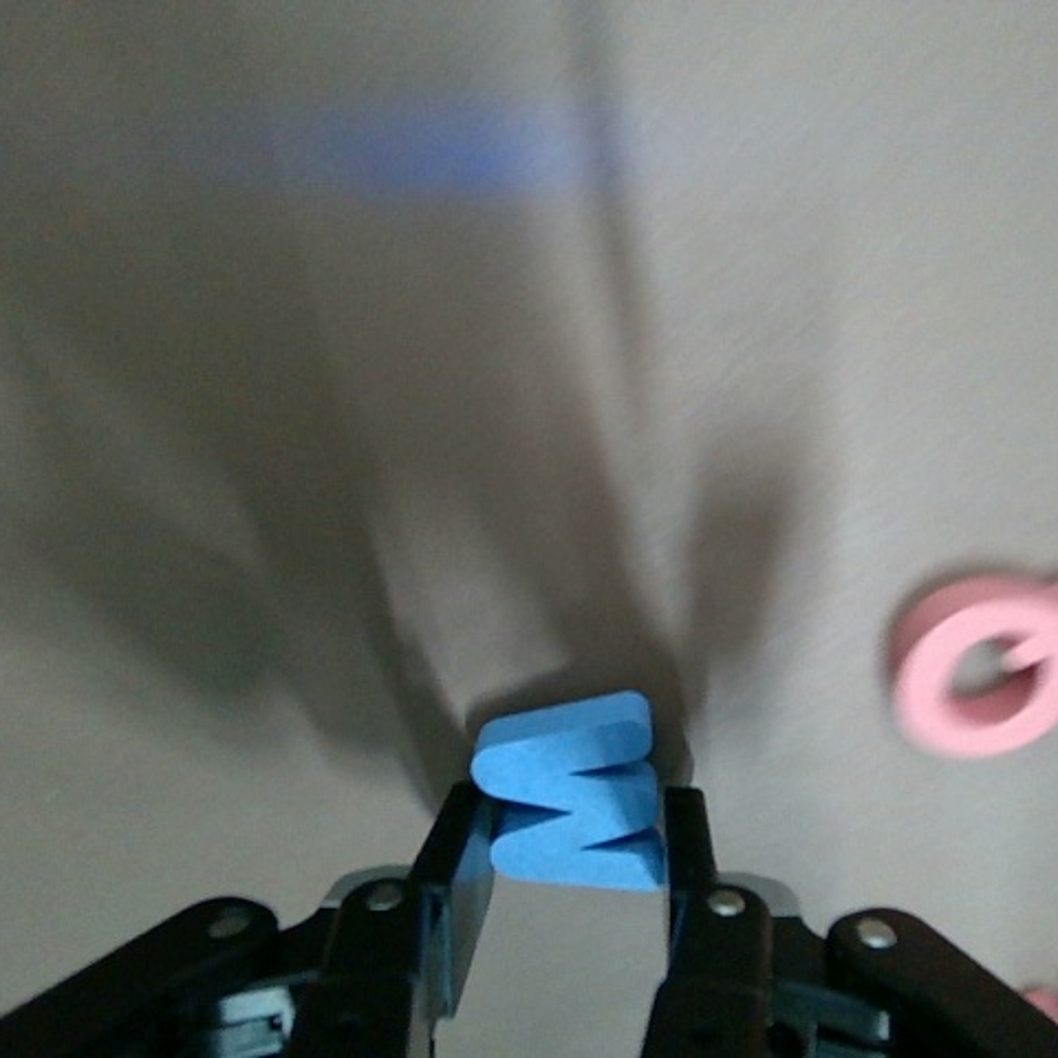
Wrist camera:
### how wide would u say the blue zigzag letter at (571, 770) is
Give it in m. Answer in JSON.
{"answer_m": 0.027}

